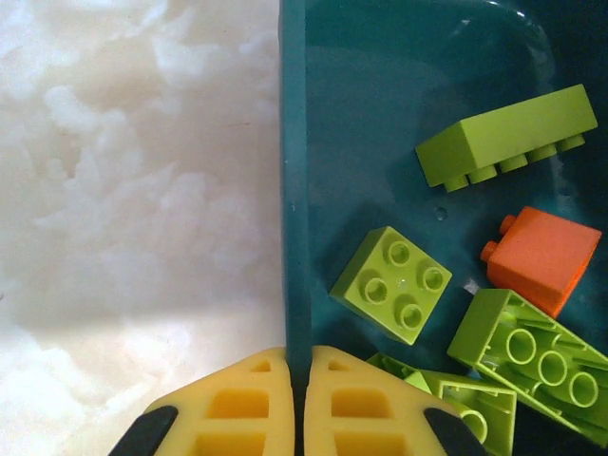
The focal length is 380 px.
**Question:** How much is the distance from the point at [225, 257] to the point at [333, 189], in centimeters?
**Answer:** 5.4

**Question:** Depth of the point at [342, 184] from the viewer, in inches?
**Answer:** 6.4

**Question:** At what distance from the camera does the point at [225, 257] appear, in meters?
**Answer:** 0.158

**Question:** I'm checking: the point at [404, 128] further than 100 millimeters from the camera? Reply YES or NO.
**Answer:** YES

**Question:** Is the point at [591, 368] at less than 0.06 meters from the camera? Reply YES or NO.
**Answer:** NO

